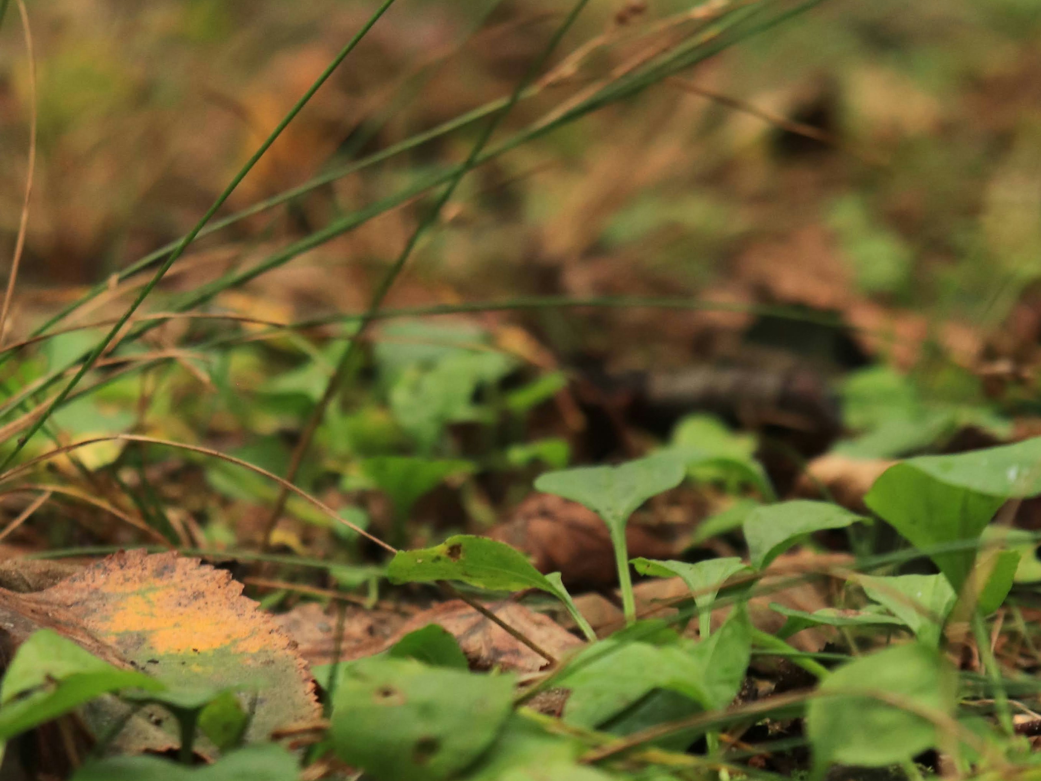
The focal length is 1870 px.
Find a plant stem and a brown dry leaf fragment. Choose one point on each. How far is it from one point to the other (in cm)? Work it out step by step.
Plant stem: pixel (992, 672), depth ≈ 25.9 cm
Brown dry leaf fragment: pixel (447, 614), depth ≈ 30.0 cm
Gap in the image plane ≈ 7.9 cm
Depth gap = 30.0 - 25.9 = 4.1 cm
Distance = √(gap in the image plane² + depth gap²) = √(7.9² + 4.1²) = 8.9 cm
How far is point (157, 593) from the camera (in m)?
0.27
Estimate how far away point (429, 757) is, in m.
0.23
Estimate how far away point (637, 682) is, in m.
0.24
